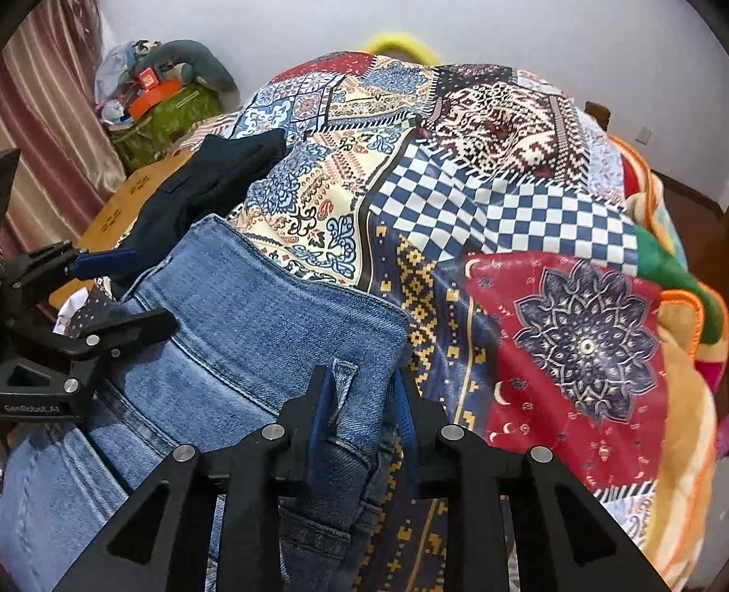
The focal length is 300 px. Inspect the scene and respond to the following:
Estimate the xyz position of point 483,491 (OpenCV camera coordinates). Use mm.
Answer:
(27, 44, 52)

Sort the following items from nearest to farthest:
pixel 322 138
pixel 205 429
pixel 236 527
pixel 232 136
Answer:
pixel 236 527
pixel 205 429
pixel 322 138
pixel 232 136

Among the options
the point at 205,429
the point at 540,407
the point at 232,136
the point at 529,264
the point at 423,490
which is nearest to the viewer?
the point at 423,490

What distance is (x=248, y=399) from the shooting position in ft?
0.378

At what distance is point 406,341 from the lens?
131 millimetres

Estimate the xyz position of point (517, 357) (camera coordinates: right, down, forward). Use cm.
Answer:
(8.5, 3.3, 14.6)

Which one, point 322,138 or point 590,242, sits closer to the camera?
point 590,242

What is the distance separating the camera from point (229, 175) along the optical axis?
0.287m

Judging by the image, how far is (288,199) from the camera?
23.3 centimetres

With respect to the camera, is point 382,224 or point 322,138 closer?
point 382,224

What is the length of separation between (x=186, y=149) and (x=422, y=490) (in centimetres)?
101.6

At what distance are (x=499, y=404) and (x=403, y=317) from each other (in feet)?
0.269

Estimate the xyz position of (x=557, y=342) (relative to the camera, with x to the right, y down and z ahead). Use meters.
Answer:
(0.132, 0.031, 0.168)

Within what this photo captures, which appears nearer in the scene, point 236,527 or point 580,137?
point 236,527

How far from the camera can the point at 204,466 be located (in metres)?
0.063

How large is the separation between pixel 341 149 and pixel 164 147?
1.443 meters

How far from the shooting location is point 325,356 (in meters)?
0.127

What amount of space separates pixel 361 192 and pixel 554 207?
17.8 cm

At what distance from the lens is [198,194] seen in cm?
25.2

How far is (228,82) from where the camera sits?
1.145 metres

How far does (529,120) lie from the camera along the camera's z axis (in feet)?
0.841

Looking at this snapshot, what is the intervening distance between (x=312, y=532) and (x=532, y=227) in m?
0.273

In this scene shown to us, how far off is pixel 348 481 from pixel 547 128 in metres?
0.370
